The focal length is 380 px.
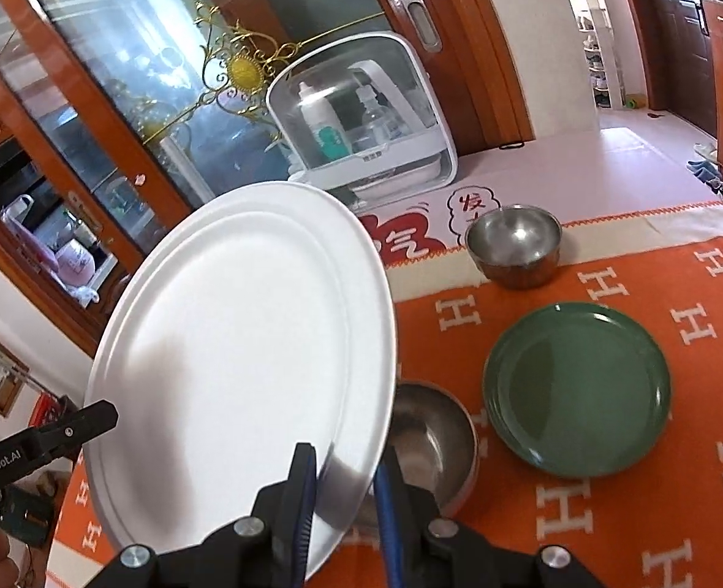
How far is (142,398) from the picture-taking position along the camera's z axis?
0.20 m

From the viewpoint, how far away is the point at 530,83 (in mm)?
590

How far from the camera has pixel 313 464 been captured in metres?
0.10

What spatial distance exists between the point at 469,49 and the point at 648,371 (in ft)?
2.00

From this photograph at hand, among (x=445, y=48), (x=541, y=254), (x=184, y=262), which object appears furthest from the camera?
(x=445, y=48)

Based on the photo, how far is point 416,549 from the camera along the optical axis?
0.07 metres

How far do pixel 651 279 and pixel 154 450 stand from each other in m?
0.48

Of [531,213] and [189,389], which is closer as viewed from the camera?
[189,389]

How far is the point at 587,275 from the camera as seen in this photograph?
14.60 inches

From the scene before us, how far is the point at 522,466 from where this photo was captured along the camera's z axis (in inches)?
10.18

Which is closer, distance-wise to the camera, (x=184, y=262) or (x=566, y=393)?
(x=184, y=262)

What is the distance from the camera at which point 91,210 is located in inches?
34.04

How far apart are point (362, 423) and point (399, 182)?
57.1cm

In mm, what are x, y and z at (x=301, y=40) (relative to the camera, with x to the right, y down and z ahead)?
(-105, -501, 601)

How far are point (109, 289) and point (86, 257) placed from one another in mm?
194

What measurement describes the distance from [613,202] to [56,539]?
1058mm

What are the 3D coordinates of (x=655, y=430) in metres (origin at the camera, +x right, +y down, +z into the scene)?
(0.234, 0.093, 0.212)

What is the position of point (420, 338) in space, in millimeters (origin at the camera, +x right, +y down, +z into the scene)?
(65, 48, 404)

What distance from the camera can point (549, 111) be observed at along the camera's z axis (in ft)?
2.03

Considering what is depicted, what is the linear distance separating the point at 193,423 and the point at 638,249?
0.48 meters

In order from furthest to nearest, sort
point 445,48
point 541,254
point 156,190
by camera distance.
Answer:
point 156,190, point 445,48, point 541,254

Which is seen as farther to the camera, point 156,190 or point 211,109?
point 156,190

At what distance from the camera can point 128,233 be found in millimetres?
946
